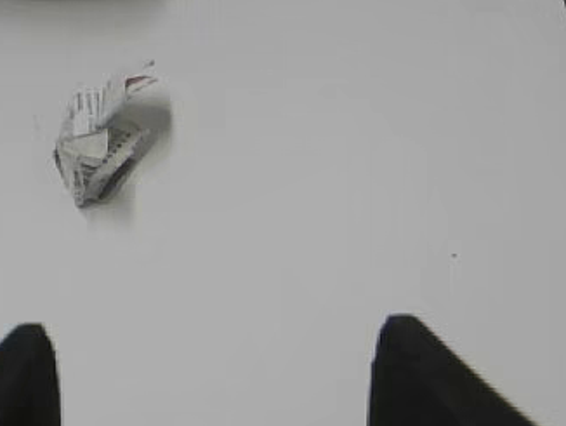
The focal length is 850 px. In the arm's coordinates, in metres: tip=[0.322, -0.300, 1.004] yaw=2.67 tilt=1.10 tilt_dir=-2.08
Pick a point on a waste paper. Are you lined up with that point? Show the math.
Waste paper: pixel (99, 136)
Going straight down, the gripper lands: below the image
Offset right in the image: about -0.042 m
Offset up in the image: about 0.239 m
Image right, in the arm's axes = (cos(yaw), sin(yaw)) = (cos(2.67), sin(2.67)) = (-0.891, 0.454)
Image up, in the arm's axes = (-sin(yaw), cos(yaw)) = (-0.454, -0.891)
Move = offset right * image right + offset up * image up = -0.042 * (-0.891, 0.454) + 0.239 * (-0.454, -0.891) = (-0.071, -0.232) m
Target = tip + move = (0.322, -0.300) + (-0.071, -0.232) = (0.251, -0.532) m
Distance to move = sqrt((-0.071)^2 + (-0.232)^2) = 0.243 m
Lined up (within 0.02 m)? 0.243 >= 0.02, so no
